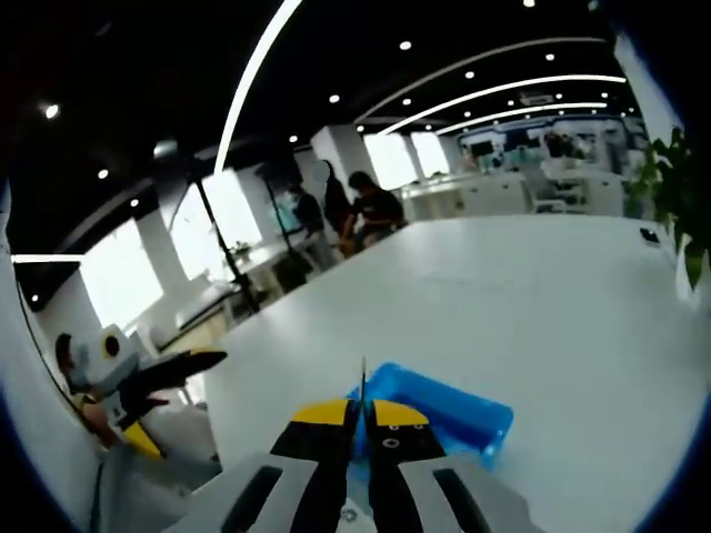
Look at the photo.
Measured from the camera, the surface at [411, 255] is 0.77 m away.
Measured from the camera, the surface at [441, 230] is 0.92 m away.
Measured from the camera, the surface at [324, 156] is 3.64 m away.
